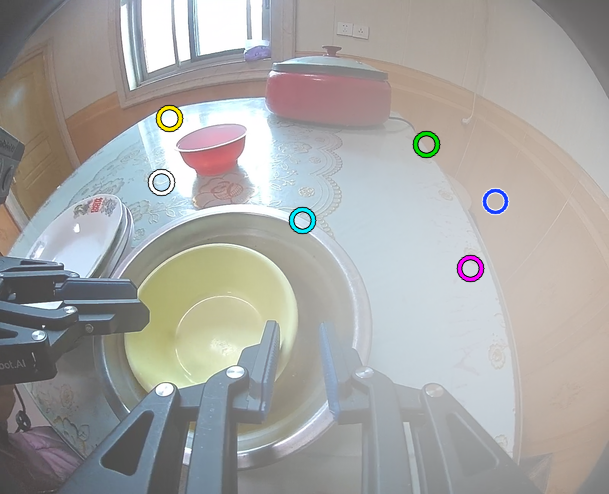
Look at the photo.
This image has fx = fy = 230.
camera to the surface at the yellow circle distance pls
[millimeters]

589 mm

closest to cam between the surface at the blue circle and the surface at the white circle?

the surface at the white circle

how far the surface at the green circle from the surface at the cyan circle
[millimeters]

1477 mm

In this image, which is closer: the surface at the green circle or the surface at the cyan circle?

the surface at the cyan circle

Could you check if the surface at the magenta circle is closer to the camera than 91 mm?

no

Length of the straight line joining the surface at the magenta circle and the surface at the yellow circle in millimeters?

897 mm

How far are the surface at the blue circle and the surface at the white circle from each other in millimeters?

1358 mm

